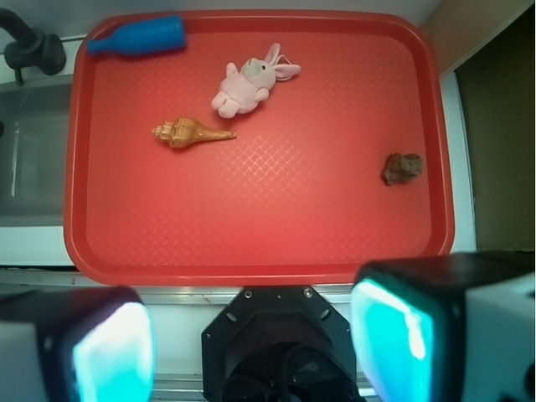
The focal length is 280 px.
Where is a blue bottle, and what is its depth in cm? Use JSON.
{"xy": [138, 36], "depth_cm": 28.5}
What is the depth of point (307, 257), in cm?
29.0
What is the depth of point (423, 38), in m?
0.31
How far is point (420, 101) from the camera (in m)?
0.31
